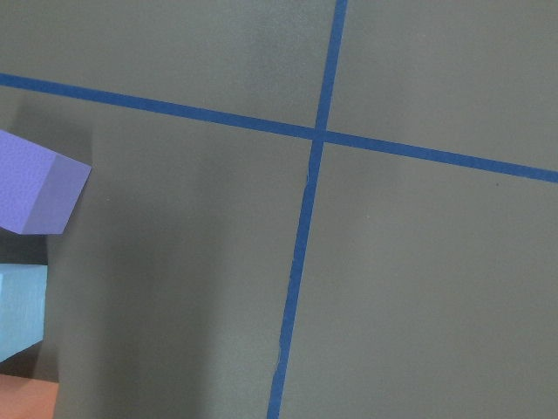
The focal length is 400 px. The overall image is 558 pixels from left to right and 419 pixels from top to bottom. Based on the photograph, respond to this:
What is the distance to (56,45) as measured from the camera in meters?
0.341

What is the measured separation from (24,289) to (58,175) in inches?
3.56

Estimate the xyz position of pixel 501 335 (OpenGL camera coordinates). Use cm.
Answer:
(19.7, -11.3, -35.5)

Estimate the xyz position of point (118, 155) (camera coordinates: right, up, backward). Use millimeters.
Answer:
(-137, 44, -341)

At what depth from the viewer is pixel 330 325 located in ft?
1.137

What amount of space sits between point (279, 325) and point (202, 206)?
0.121 metres

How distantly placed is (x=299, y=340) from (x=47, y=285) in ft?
0.708

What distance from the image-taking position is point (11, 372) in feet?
1.080

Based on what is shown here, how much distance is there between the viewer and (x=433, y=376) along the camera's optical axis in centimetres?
35.0

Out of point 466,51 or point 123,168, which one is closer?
point 123,168

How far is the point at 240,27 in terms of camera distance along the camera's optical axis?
351 millimetres

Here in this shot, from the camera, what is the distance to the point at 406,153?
356 mm

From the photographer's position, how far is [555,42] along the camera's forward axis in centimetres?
36.9

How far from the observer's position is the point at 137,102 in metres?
0.343

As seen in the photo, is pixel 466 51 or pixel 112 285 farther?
pixel 466 51

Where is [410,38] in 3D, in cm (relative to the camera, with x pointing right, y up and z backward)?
(11.7, 15.2, -36.0)

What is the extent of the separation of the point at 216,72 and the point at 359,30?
0.435 feet

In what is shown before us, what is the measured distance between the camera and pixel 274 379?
0.342 meters

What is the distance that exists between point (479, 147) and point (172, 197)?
275 millimetres

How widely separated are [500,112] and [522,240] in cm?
11.7
